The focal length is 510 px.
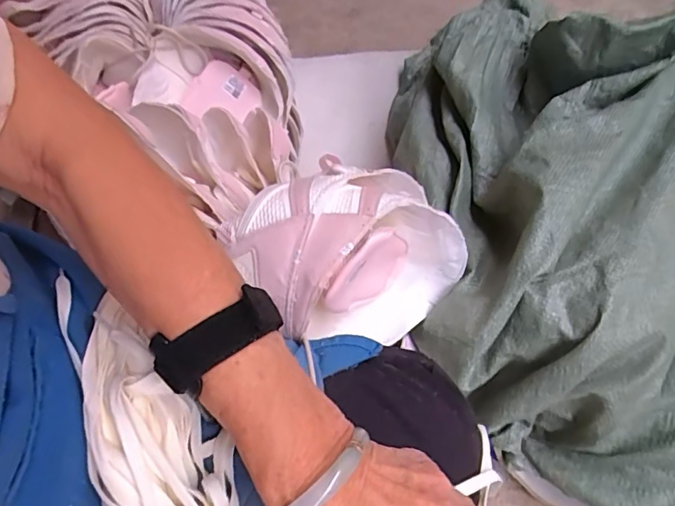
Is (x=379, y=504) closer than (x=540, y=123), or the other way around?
(x=379, y=504)

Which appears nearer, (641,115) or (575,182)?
(575,182)

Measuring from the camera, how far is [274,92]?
0.66m

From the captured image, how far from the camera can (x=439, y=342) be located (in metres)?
0.52

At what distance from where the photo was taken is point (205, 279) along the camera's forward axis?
247 millimetres

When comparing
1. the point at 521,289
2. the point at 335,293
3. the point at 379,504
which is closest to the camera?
the point at 379,504

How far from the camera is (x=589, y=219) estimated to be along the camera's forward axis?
523 millimetres

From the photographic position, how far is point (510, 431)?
54.7cm

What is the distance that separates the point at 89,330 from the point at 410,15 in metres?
1.05

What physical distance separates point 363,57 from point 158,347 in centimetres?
83.5

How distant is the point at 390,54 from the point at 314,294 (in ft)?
2.43

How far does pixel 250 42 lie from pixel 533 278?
44.7 cm

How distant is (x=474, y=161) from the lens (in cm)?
63.7

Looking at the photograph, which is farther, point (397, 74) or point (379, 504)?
point (397, 74)

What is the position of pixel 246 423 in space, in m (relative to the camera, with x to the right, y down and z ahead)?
(-0.042, 0.078, 0.233)

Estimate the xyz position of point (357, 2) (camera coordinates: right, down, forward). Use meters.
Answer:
(0.045, -0.566, 1.140)

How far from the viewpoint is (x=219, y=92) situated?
66.1 centimetres

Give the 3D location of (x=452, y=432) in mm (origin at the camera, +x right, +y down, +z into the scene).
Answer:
(79, 123, 346)

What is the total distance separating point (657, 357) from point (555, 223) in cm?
15.1

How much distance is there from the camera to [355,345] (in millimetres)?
372

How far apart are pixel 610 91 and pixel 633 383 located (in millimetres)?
360

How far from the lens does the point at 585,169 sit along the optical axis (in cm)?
52.1

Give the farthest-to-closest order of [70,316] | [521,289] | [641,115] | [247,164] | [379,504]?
[641,115], [247,164], [521,289], [70,316], [379,504]
